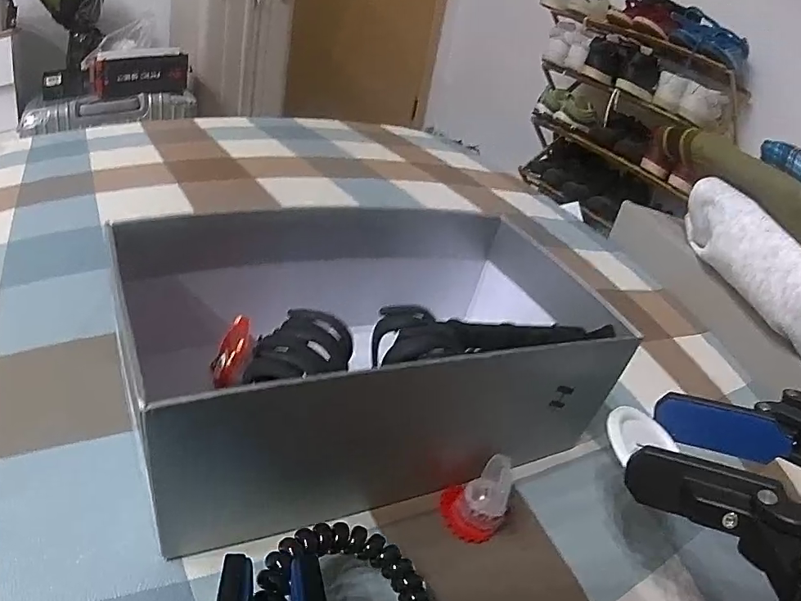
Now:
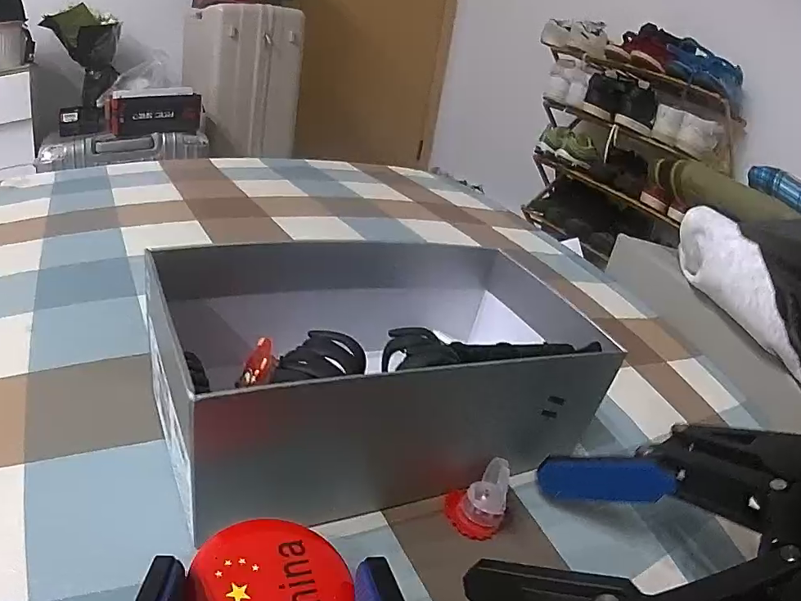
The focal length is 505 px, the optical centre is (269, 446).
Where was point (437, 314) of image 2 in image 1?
[434, 287]
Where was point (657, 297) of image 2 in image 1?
[662, 269]
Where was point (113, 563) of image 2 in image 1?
[80, 575]
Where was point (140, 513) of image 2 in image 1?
[105, 518]
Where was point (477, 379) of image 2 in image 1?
[476, 372]
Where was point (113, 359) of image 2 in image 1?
[80, 339]
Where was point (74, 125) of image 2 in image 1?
[58, 89]
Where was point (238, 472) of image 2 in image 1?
[205, 483]
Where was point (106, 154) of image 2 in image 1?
[91, 117]
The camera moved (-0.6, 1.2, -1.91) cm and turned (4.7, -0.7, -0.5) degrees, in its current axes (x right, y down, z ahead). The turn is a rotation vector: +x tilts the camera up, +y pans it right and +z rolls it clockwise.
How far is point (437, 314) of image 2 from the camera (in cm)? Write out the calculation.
In image 1: (434, 287)
Lens distortion: too large to triangulate
Depth: about 25.3 cm
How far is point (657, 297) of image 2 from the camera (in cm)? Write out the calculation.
In image 1: (662, 269)
Lens distortion: too large to triangulate
Depth: about 38.2 cm
